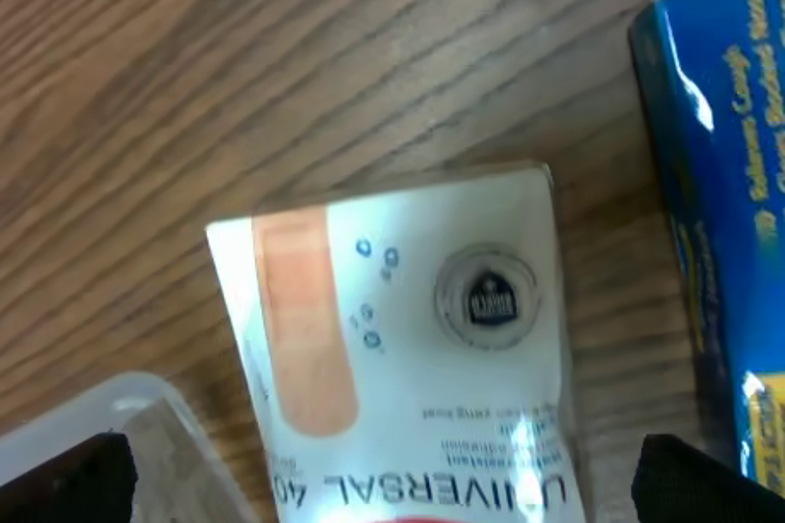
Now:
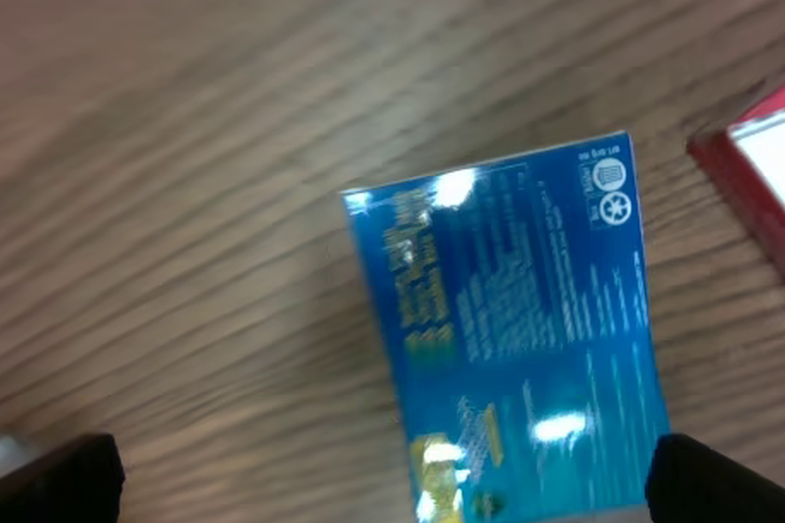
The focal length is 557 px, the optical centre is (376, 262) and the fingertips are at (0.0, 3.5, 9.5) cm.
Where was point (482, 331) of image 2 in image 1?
out of view
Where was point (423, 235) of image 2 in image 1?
out of view
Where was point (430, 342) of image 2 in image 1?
out of view
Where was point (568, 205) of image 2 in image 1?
out of view
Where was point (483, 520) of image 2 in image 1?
out of view
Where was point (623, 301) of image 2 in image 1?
out of view
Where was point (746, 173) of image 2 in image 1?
out of view
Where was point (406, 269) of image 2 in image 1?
[762, 107]
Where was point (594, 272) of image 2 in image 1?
out of view
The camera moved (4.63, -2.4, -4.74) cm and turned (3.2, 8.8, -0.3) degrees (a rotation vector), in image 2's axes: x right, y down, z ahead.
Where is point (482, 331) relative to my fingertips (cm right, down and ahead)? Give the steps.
Same point in image 1: out of view, so can't triangulate
Depth ≈ 16.0 cm
Right of the camera = (x − centre x) × depth / focal length = (482 − 376) × 16.0 / 557 = 3.0 cm
Down from the camera = (y − centre y) × depth / focal length = (331 − 262) × 16.0 / 557 = 2.0 cm
From the fingertips = (right, down, depth) − fingertips = (3.0, 2.0, 16.0) − (0.0, 3.5, 9.5) = (3.0, -1.5, 6.5) cm
Between the fingers? no
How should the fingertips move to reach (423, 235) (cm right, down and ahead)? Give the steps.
Same point in image 1: out of view, so can't triangulate
Depth ≈ 15.8 cm
Right of the camera = (x − centre x) × depth / focal length = (423 − 376) × 15.8 / 557 = 1.3 cm
Down from the camera = (y − centre y) × depth / focal length = (235 − 262) × 15.8 / 557 = -0.8 cm
From the fingertips = (right, down, depth) − fingertips = (1.3, -0.8, 15.8) − (0.0, 3.5, 9.5) = (1.3, -4.3, 6.3) cm
Between the fingers? no
